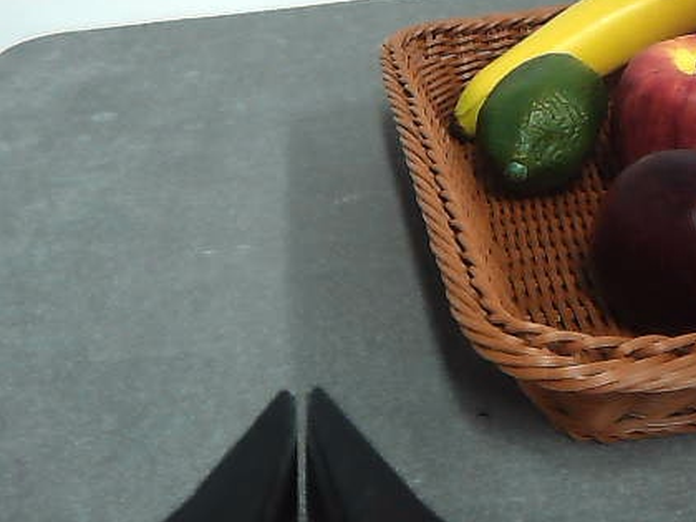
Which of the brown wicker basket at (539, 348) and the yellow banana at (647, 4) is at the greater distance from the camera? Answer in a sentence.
As for the brown wicker basket at (539, 348) and the yellow banana at (647, 4), the farther away is the yellow banana.
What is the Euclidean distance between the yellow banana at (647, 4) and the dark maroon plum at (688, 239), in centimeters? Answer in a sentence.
Taking depth into account, the yellow banana at (647, 4) and the dark maroon plum at (688, 239) are 18.7 centimeters apart.
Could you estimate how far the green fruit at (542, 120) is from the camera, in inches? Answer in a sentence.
Measured from the camera, the green fruit at (542, 120) is 13.4 inches away.
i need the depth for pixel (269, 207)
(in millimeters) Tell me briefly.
Pixel (269, 207) appears at a camera distance of 402 millimeters.
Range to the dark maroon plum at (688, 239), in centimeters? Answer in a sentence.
Seen from the camera, the dark maroon plum at (688, 239) lies at a depth of 25.1 centimeters.
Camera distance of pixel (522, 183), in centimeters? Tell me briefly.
The distance from the camera to pixel (522, 183) is 34.8 centimeters.
